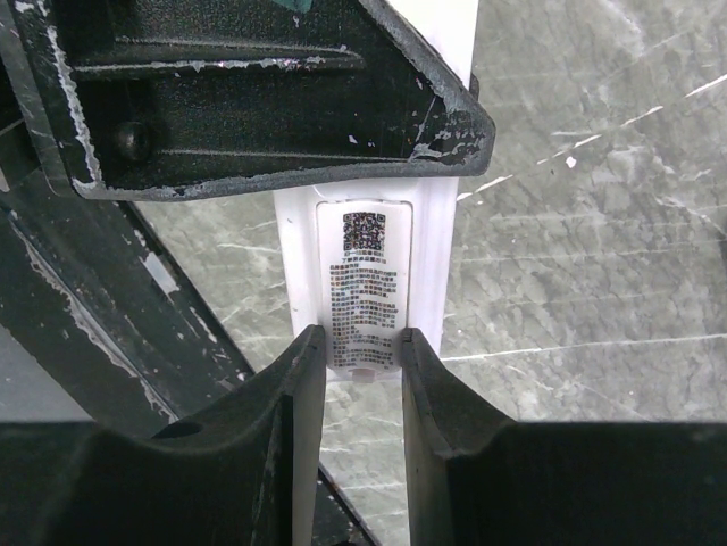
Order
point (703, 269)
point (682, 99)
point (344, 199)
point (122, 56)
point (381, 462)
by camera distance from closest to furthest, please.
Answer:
1. point (122, 56)
2. point (344, 199)
3. point (682, 99)
4. point (703, 269)
5. point (381, 462)

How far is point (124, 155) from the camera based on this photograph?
0.09 m

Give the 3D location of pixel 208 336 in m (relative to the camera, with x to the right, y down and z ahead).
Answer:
(-0.108, 0.044, 0.350)

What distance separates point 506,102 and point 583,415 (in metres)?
0.26

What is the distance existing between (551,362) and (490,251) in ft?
0.36

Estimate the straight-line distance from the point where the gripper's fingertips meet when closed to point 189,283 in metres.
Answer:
0.22

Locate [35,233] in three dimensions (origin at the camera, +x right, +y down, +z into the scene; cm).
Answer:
(-20.3, -2.4, 31.1)

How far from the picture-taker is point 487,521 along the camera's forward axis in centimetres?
4.5

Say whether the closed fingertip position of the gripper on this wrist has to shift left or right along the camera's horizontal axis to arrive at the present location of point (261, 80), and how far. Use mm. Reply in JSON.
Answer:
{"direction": "left", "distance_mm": 19}

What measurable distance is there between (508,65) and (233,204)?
0.601 ft

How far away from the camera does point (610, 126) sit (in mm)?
294

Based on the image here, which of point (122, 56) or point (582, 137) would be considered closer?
point (122, 56)

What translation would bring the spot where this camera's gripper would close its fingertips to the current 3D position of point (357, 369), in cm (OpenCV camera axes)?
(-0.2, 1.2, 0.4)

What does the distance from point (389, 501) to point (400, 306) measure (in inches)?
13.50

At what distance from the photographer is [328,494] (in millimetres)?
419

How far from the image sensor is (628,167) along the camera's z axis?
1.003 ft

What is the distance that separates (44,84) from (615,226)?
12.92 inches

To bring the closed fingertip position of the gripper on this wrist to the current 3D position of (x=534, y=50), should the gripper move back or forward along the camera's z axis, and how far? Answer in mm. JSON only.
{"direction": "forward", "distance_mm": 125}

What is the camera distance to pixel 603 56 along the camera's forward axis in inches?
10.90

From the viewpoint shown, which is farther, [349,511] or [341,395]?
[349,511]

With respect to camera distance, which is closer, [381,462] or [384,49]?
[384,49]

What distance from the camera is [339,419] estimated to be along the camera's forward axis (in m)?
0.39

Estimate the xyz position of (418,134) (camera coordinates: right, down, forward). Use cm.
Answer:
(1.2, -2.9, 10.4)

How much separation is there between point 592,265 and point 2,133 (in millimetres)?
335

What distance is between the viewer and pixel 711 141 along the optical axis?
30.0 cm

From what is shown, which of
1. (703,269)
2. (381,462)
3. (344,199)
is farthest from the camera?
(381,462)

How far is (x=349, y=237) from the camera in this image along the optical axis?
0.13 metres
